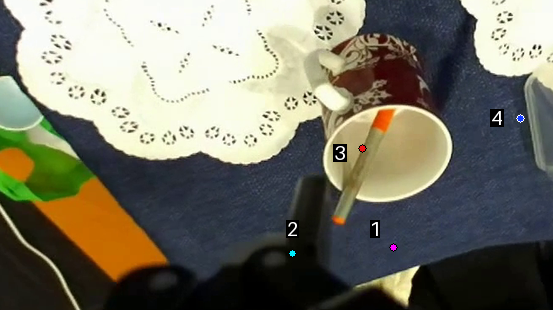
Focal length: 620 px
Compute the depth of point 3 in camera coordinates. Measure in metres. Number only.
0.438
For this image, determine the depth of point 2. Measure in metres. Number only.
0.120
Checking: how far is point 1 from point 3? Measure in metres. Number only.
0.235
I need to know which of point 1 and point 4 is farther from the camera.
point 1
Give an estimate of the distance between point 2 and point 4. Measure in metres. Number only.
0.457
